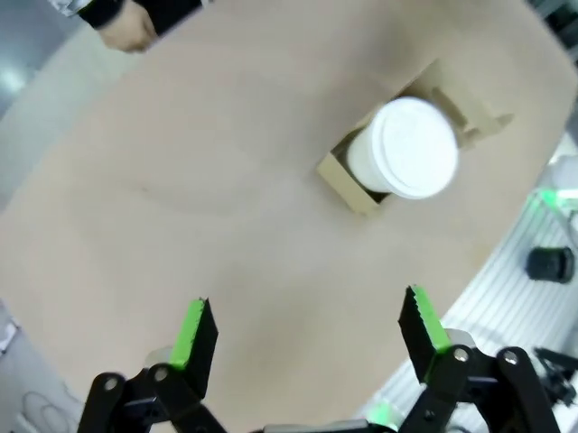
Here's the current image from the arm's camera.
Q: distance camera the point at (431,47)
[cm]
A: 47.1
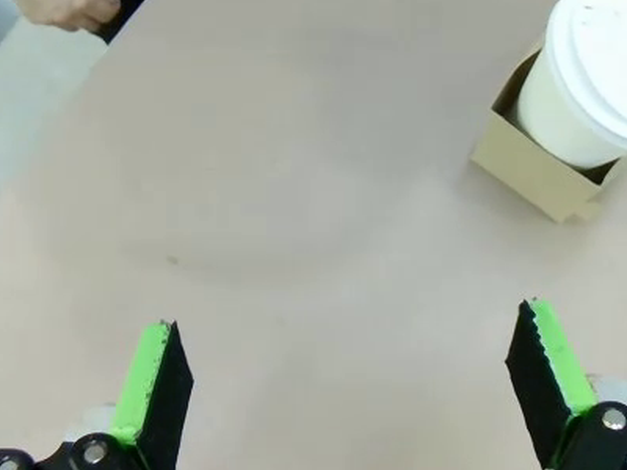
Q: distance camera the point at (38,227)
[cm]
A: 44.5
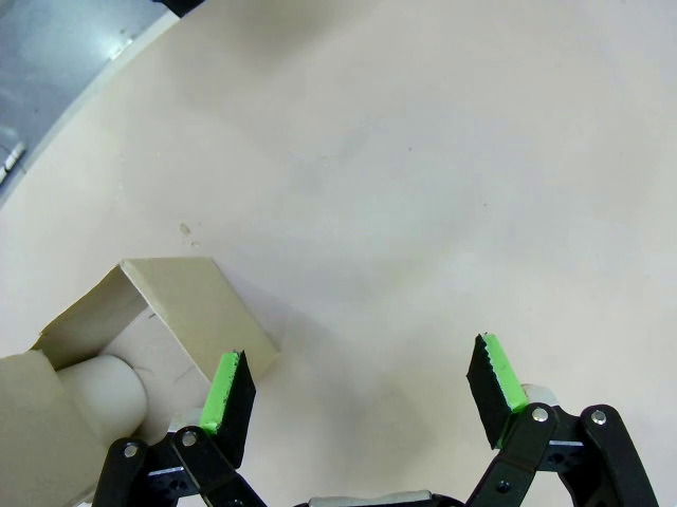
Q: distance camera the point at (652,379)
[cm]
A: 20.3
